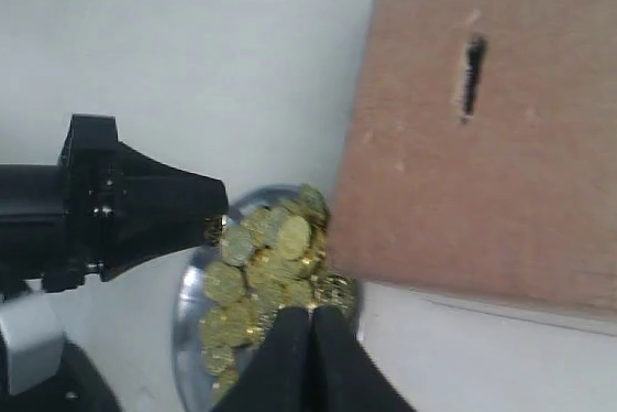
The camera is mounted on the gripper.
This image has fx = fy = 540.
If the gripper picked up the box located at column 506, row 150, would it bring it closer to the camera or farther from the camera to place it at the plate located at column 188, row 306? -> Farther.
The plate located at column 188, row 306 stays where it is. Does the box located at column 506, row 150 need to be moved left or right to reach it? -> Left.
If the gripper has to reach the box located at column 506, row 150, which way should it move vertically in the image, up or down? -> Up.
Down or up: in the picture, where is the box located at column 506, row 150 compared with the plate located at column 188, row 306? -> Up.
